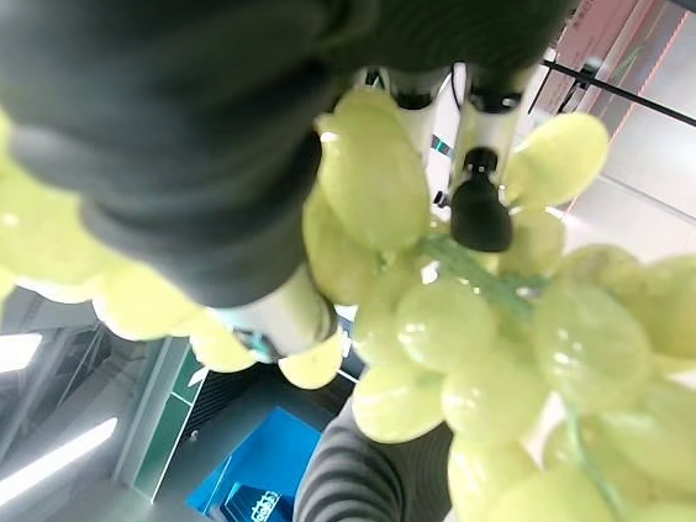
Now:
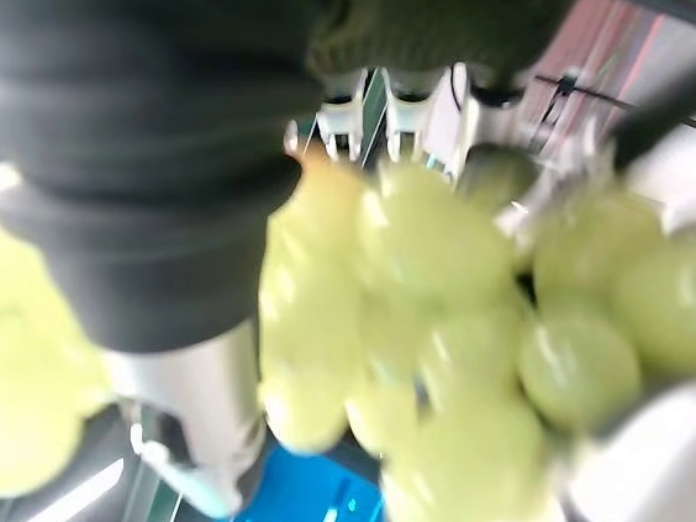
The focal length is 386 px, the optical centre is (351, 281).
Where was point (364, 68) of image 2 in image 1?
on the gripper
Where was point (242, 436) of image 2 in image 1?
moved
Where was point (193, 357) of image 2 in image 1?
moved
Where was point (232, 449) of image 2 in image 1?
moved
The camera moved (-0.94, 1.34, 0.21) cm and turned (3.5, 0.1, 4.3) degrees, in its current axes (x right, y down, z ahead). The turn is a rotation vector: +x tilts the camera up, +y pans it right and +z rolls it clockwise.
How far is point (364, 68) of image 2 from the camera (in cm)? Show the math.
Match in image 1: it moves with the camera, so can't triangulate
Depth by eye ≈ 7.2 cm
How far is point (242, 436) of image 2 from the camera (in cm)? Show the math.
Match in image 1: it moved, so can't triangulate
Depth by eye ≈ 8.2 cm
